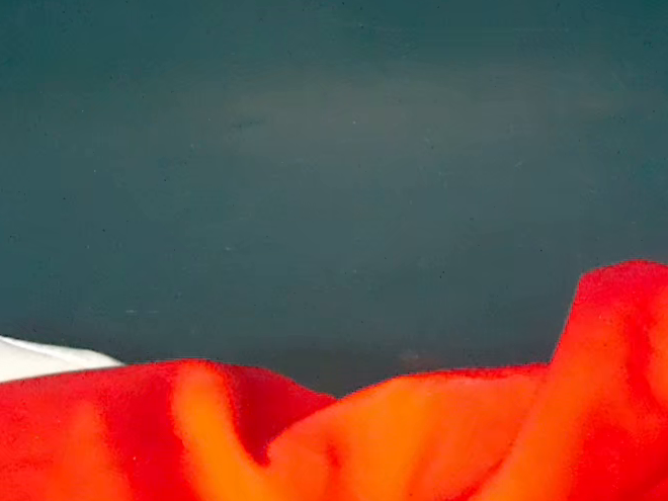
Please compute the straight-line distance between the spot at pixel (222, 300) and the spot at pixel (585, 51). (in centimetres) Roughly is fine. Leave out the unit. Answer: 17
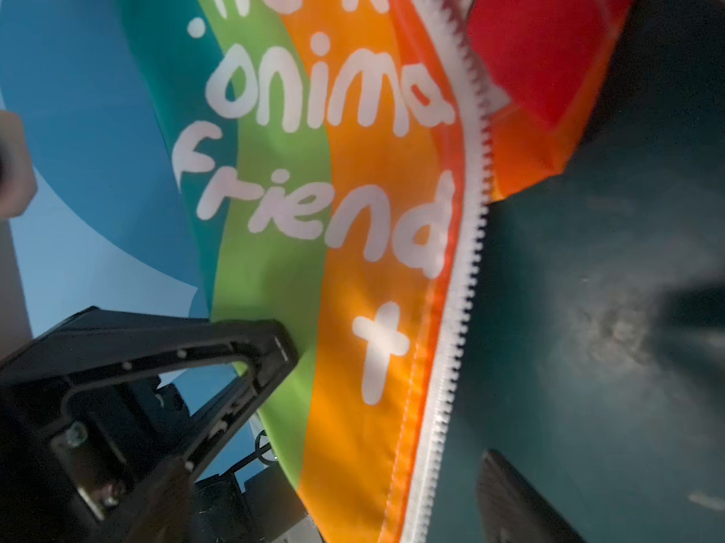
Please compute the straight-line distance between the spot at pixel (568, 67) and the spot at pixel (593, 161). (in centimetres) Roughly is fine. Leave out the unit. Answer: 2
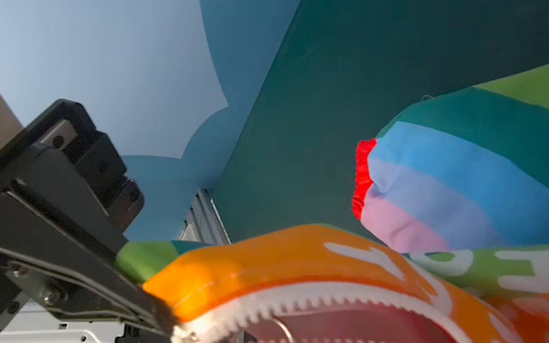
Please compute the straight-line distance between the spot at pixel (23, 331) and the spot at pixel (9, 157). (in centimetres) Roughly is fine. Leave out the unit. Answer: 31
